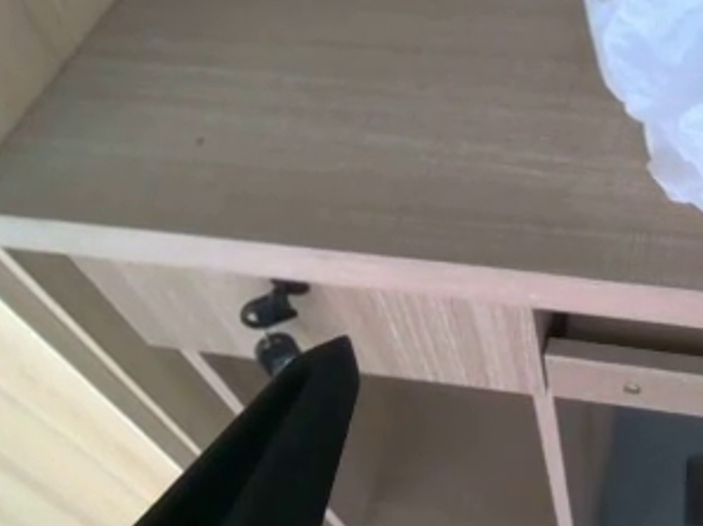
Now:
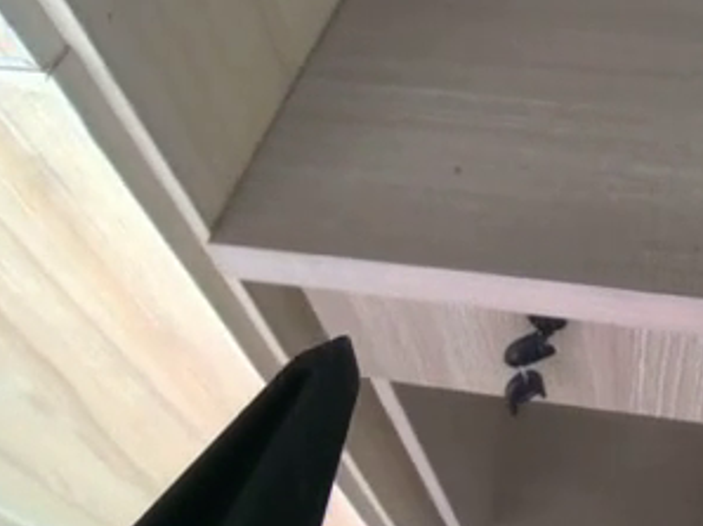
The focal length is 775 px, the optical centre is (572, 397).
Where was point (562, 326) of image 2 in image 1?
[306, 290]
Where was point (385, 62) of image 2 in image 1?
[158, 43]
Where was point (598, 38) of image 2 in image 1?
[364, 18]
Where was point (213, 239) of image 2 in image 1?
out of view
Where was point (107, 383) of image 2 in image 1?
out of view
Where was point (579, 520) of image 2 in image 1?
[460, 499]
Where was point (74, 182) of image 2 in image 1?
out of view
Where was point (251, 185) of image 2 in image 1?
[5, 157]
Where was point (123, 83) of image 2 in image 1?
out of view
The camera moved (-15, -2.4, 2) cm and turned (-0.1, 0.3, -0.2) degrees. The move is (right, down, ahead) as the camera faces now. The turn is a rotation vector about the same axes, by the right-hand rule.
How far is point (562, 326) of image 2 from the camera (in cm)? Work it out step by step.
In image 1: (306, 290)
Lens distortion: small
Without the rotation = (306, 290) rotated by (0.1, -0.3, 0.2) degrees = (302, 287)
Parallax in x = 302 - 562 = -260 px
Pixels from centre = 302 - 572 = -270 px
Depth = (focal length × move right - pixels from centre × move ahead) / parallax = (775 × (-15) - (-270) × 2) / (-260) = (-11625 - (-540)) / (-260) = -11085 / (-260) = 42.6 cm
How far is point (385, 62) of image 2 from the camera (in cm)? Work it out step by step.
In image 1: (158, 43)
Lens distortion: small
Without the rotation = (158, 43) rotated by (0.1, -0.3, 0.2) degrees = (154, 39)
Parallax in x = 154 - 385 = -231 px
Pixels from centre = 154 - 572 = -418 px
Depth = (focal length × move right - pixels from centre × move ahead) / parallax = (775 × (-15) - (-418) × 2) / (-231) = (-11625 - (-836)) / (-231) = -10789 / (-231) = 46.7 cm
